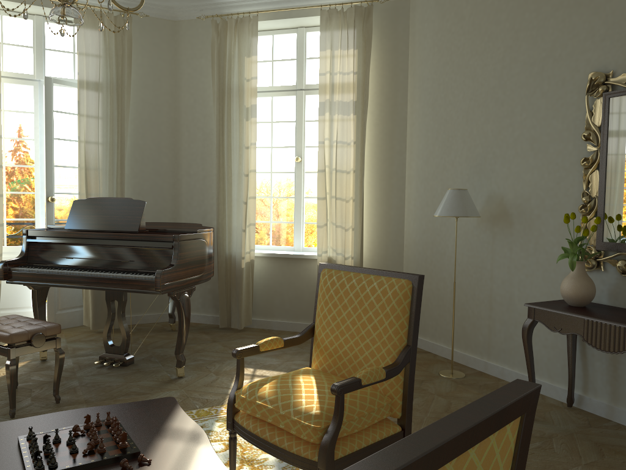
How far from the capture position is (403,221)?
560 cm

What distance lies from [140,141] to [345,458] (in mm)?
4865

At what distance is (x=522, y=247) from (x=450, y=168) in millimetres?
1073

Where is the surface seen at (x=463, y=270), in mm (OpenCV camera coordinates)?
(1345, 320, 4858)

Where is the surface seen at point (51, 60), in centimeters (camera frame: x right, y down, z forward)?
(-287, -192, 596)

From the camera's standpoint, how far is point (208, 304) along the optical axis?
20.7ft

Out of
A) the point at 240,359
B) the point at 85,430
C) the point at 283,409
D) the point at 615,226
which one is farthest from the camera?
the point at 615,226

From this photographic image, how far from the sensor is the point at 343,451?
223 cm

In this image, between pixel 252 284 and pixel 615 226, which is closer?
pixel 615 226

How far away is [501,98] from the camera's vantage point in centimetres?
444

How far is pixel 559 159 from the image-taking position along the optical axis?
3.97m

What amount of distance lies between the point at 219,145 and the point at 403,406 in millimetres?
4114

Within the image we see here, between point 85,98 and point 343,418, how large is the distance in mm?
4731

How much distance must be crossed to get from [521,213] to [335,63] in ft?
8.08

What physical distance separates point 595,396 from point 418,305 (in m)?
2.06

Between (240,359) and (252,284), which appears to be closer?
(240,359)

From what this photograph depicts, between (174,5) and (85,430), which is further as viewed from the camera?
(174,5)

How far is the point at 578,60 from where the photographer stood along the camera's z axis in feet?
12.6

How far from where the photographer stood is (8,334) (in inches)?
136

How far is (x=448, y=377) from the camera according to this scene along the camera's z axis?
14.6 ft

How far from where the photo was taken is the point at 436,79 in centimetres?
513

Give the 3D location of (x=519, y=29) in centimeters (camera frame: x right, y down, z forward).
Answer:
(163, -162, 427)

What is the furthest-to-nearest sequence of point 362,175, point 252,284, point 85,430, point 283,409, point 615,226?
point 252,284 > point 362,175 > point 615,226 > point 283,409 > point 85,430
